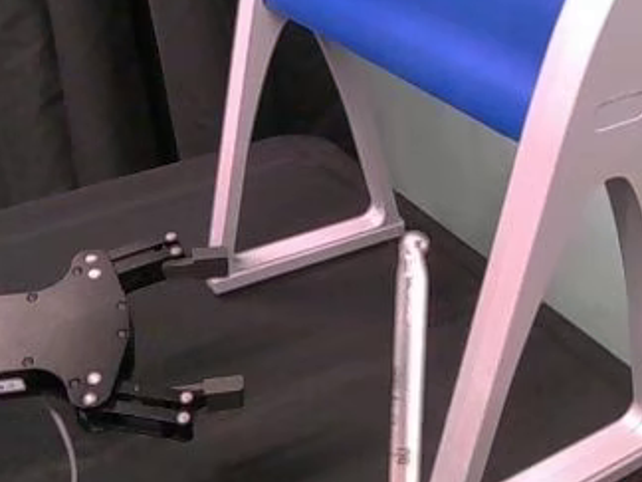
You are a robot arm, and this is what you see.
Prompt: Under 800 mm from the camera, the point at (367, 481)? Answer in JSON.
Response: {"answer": true}

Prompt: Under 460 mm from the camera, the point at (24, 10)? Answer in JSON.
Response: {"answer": false}

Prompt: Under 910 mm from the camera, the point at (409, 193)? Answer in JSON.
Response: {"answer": false}

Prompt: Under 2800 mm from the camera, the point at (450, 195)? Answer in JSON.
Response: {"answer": true}

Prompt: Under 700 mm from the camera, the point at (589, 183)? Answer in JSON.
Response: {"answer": true}

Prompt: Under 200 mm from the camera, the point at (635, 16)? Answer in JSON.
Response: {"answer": false}

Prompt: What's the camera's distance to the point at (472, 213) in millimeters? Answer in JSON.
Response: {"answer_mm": 1118}

